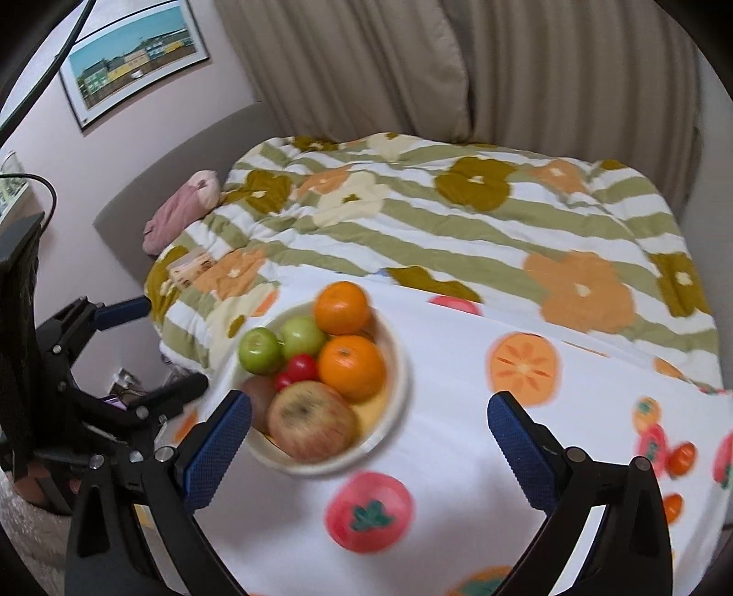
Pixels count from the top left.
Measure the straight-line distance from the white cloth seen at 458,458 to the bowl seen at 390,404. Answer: 8.1 cm.
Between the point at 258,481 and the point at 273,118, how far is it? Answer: 165.3 cm.
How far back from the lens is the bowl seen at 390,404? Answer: 23.3 cm.
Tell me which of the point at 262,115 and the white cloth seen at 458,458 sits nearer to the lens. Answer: The white cloth seen at 458,458.
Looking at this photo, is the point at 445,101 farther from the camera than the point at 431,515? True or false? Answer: True.
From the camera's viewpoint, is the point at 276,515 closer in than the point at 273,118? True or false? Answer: True.
